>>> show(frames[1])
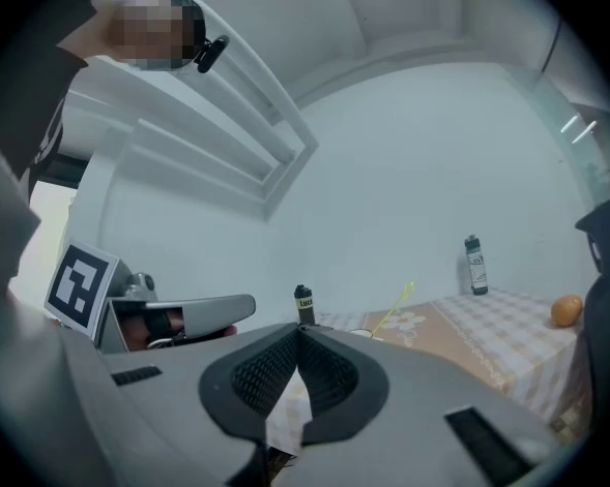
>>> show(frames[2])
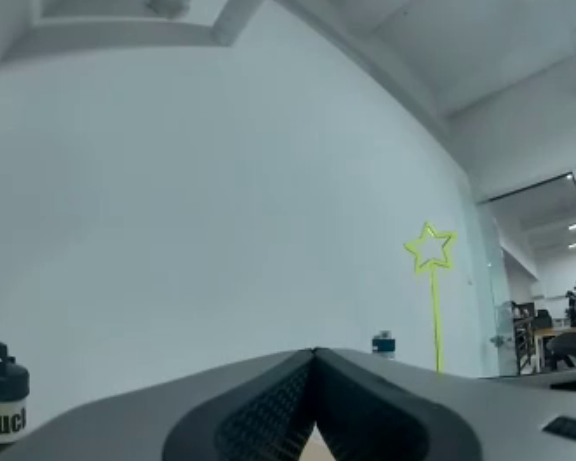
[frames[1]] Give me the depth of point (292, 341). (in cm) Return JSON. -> {"answer_cm": 9.4}
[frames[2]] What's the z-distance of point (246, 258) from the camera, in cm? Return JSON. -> {"answer_cm": 65.4}
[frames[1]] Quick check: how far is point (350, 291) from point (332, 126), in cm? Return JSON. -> {"answer_cm": 113.5}
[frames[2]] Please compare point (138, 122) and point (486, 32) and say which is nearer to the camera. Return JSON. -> {"answer": "point (138, 122)"}
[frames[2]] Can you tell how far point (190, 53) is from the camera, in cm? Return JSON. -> {"answer_cm": 68.7}
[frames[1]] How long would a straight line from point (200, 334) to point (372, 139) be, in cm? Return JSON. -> {"answer_cm": 118.3}
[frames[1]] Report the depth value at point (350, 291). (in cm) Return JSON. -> {"answer_cm": 83.2}
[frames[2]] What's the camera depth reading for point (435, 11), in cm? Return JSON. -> {"answer_cm": 161.7}
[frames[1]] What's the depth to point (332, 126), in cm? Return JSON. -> {"answer_cm": 99.6}
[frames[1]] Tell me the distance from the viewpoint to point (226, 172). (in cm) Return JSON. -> {"answer_cm": 92.8}
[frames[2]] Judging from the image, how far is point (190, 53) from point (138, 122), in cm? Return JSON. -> {"answer_cm": 30.9}
